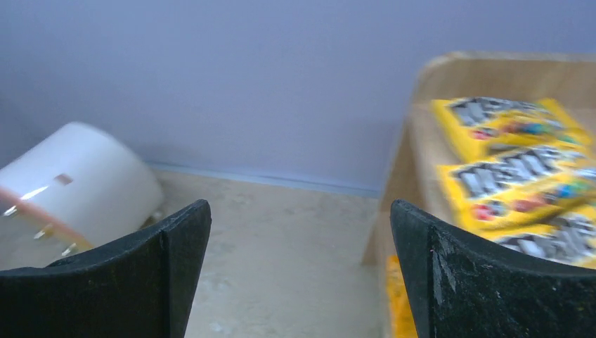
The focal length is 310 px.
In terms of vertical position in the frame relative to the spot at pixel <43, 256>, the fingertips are further up.
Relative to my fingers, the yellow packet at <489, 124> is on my right.
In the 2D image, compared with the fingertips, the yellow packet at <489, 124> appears higher.
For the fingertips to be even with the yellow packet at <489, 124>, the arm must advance 4.4 in.
